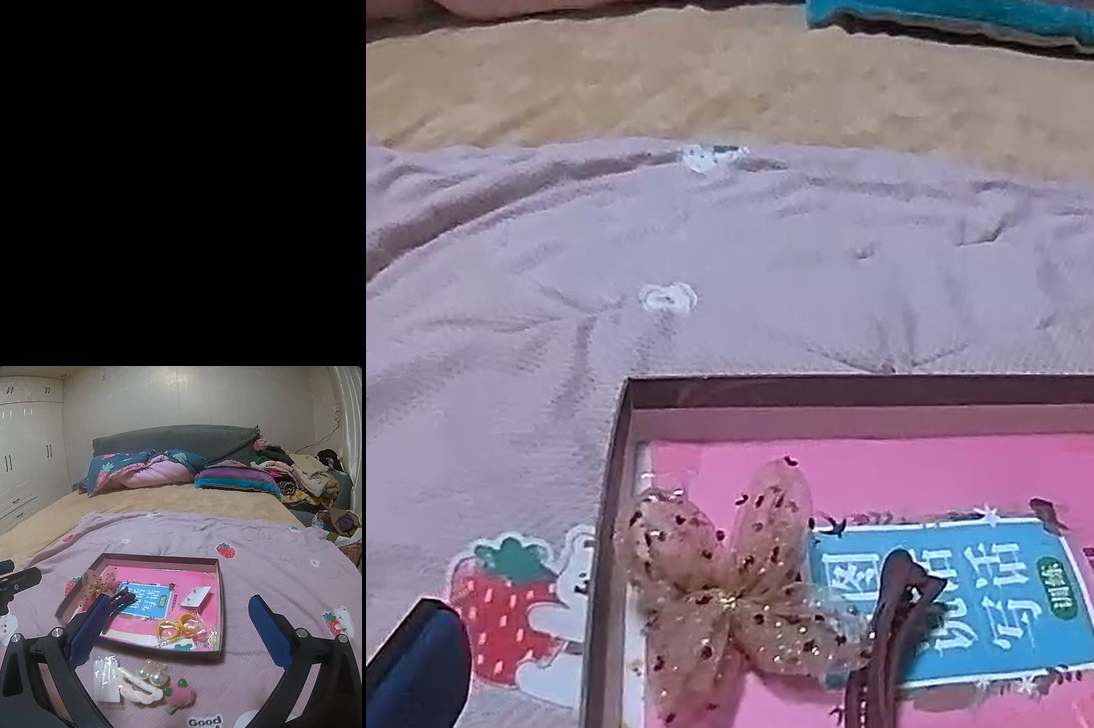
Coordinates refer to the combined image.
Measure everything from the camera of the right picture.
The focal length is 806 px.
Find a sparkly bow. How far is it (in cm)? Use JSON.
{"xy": [747, 599], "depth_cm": 30.0}
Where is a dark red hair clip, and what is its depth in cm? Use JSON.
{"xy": [887, 691], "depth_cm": 26.5}
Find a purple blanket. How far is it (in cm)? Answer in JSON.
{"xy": [663, 240], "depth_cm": 53.2}
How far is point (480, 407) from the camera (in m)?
0.386
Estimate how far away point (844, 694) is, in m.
0.289
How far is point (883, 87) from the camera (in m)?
0.879
